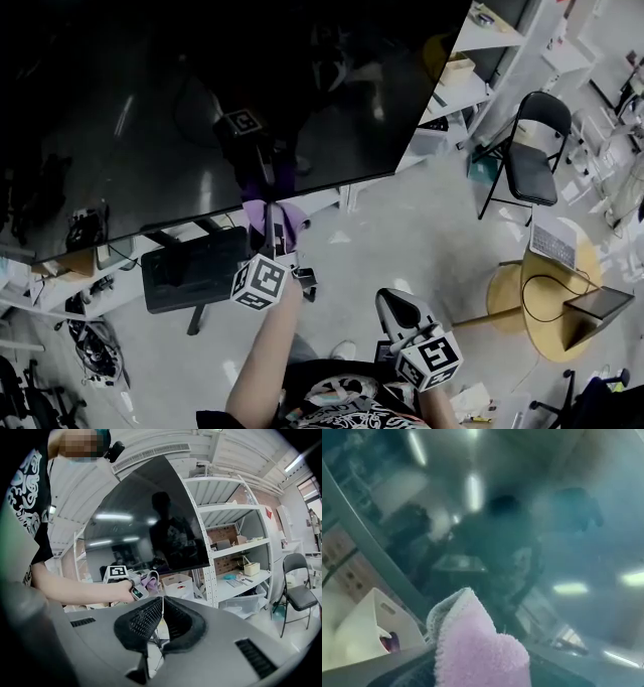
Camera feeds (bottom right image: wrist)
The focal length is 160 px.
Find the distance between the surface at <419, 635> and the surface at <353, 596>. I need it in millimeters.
About 575 mm.

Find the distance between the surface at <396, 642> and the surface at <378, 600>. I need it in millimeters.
About 195 mm.

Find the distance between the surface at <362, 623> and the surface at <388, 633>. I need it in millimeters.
About 253 mm.

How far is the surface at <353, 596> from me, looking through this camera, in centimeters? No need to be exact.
About 79 cm.

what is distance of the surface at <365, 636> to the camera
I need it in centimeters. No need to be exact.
About 35 cm.

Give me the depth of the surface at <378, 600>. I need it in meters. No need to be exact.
About 0.58 m.

